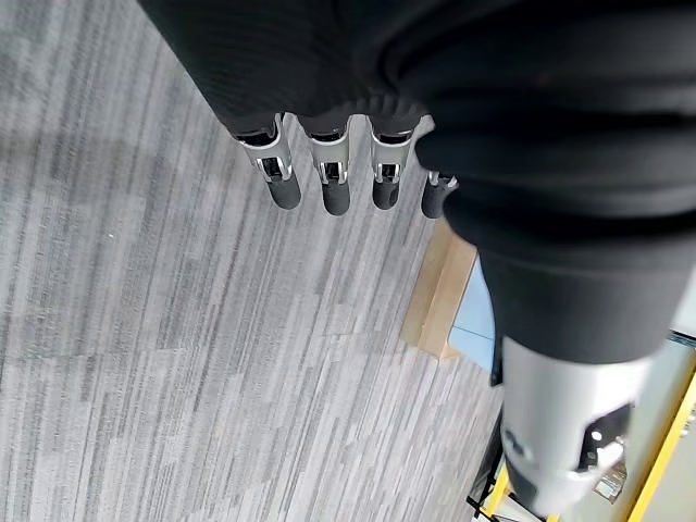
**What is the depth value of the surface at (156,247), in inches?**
20.5 in.

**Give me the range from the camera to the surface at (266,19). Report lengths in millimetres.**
64 mm.

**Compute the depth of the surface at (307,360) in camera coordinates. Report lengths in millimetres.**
831 mm.

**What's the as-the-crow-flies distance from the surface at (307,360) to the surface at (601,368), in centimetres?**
80.6 cm.

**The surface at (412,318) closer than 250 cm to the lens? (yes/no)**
Yes.

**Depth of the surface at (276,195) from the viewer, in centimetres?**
16.8 cm.

